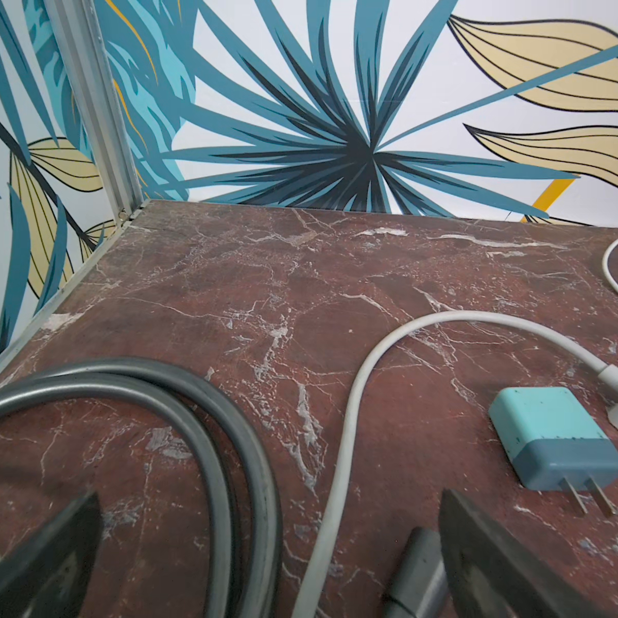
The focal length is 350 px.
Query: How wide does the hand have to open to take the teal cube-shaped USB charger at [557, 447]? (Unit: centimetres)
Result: Best guess: 4.8 cm.
